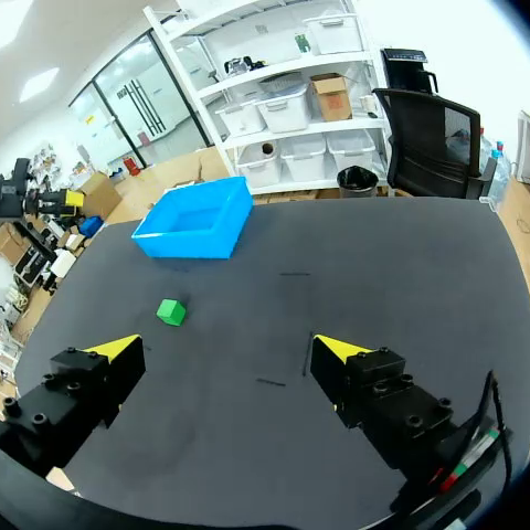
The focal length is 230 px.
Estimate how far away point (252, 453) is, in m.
0.19
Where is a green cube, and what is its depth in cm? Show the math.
Position in the image: (170, 313)
Endpoints: (159, 305), (185, 318)
Size in the image = sqrt((185 - 159)**2 + (318 - 305)**2) = 29 px
True size ~ 4.6 cm
Distance from the camera = focal length * true size / size in the image = 230 * 4.6 / 29 = 36.5 cm
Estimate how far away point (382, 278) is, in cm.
27.3
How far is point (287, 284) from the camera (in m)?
0.33
